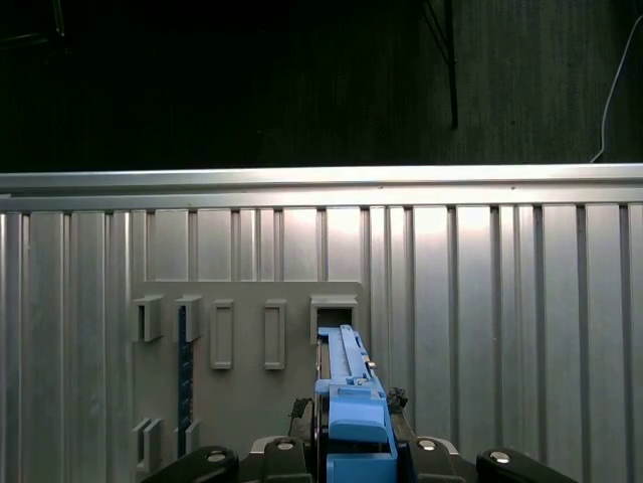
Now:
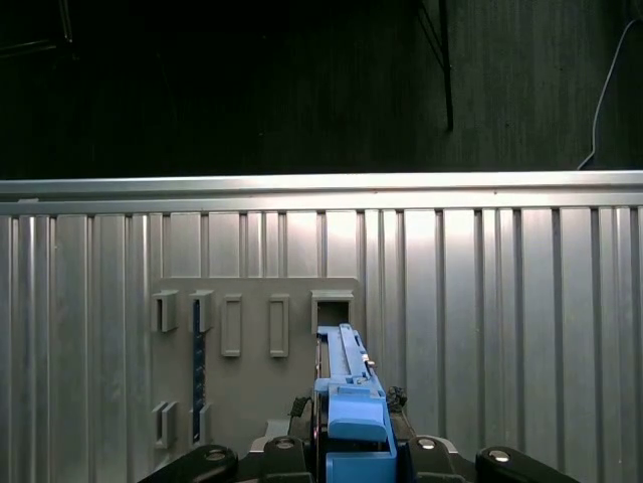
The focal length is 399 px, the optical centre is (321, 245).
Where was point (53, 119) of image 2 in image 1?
[46, 116]
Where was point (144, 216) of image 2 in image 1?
[126, 214]
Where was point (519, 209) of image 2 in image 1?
[540, 206]
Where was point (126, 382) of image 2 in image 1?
[105, 397]
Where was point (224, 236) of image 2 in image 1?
[214, 236]
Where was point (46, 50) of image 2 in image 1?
[38, 45]
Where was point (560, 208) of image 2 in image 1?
[585, 205]
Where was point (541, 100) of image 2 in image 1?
[548, 96]
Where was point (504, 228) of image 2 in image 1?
[524, 227]
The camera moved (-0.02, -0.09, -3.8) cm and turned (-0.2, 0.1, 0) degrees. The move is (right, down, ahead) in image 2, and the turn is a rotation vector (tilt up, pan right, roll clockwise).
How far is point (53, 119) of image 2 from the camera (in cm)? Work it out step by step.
Same point in image 1: (46, 116)
Lens distortion: small
Corrected for the turn = (46, 116) rotated by (0.2, -0.1, 0) degrees = (45, 114)
Parallax in x = 45 − 53 = -8 px, too small to triangulate
Depth by eye ≈ 122.4 cm
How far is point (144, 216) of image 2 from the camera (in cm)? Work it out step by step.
Same point in image 1: (126, 214)
Lens distortion: small
Corrected for the turn = (126, 214) rotated by (0.2, -0.1, 0) degrees = (125, 213)
Parallax in x = 125 − 144 = -19 px
Pixels from centre = 125 − 321 = -196 px
Depth = (focal length × move right − pixels from centre × move ahead) ÷ parallax = (399 × (-0.02) − (-196) × (-3.8)) ÷ (-19) = (-7.98 − 744.8) ÷ (-19) = -752.78 ÷ (-19) = 39.6 cm
